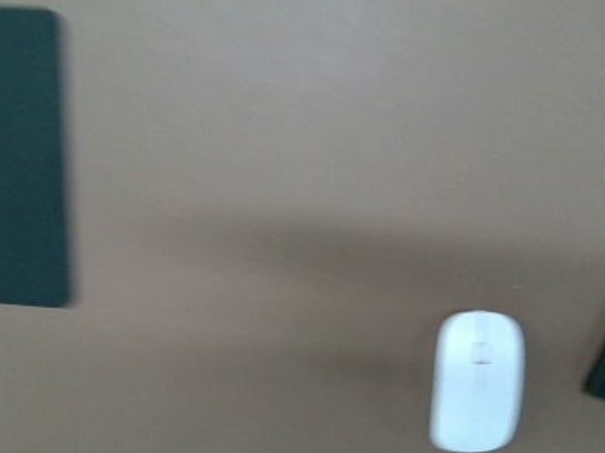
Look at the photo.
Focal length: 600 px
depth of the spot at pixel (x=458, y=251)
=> approx. 42.4 cm
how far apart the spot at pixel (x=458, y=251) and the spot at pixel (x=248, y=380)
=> approx. 18.4 cm
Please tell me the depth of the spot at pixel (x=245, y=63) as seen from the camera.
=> approx. 40.5 cm
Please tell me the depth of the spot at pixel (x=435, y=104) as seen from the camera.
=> approx. 40.5 cm
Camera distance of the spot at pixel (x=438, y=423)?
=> approx. 43.5 cm
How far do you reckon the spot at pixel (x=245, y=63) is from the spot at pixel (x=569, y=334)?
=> approx. 30.2 cm
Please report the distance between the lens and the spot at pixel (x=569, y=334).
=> approx. 43.2 cm
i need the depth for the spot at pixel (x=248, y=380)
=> approx. 44.9 cm
